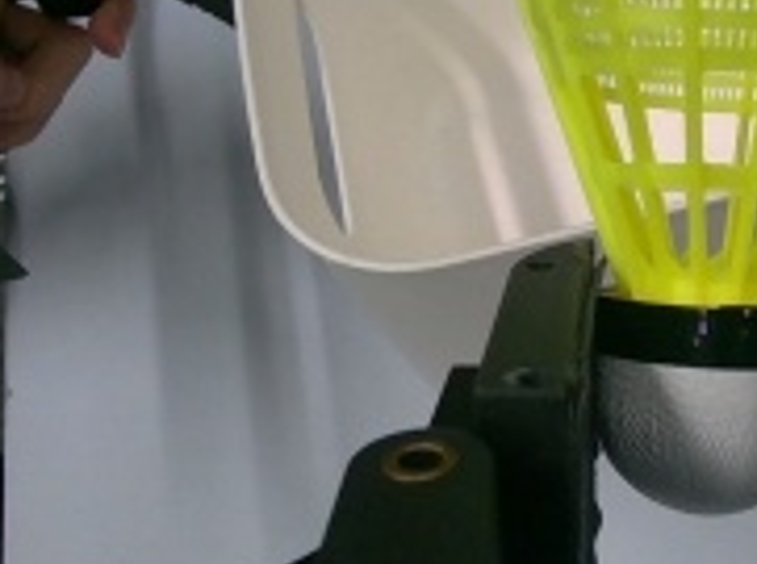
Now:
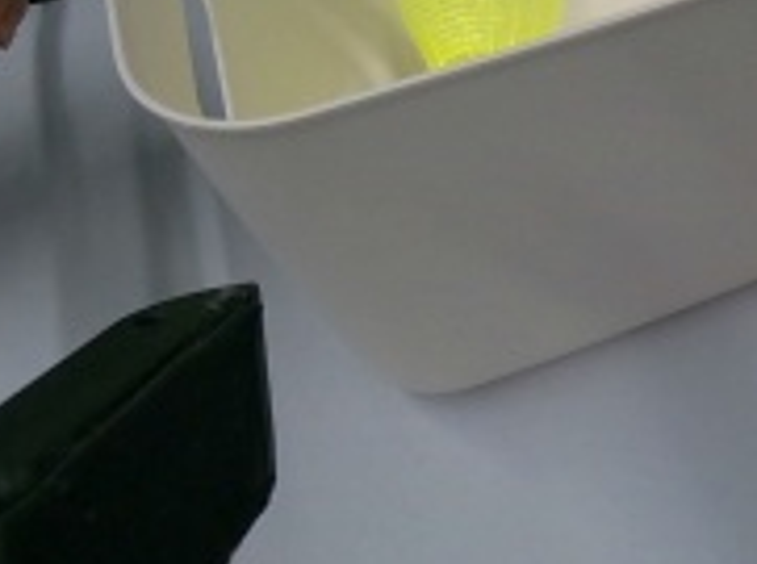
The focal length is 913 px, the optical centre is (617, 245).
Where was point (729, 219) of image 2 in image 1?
out of view
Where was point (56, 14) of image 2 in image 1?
out of view
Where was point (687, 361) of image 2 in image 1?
out of view
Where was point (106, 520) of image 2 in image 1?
on the gripper
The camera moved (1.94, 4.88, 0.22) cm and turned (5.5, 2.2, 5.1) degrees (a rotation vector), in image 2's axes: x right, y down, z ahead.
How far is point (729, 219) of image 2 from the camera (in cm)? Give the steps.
In image 1: out of view, so can't triangulate
Depth ≈ 26.3 cm
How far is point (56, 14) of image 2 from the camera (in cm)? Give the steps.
In image 1: out of view, so can't triangulate
Depth ≈ 42.8 cm
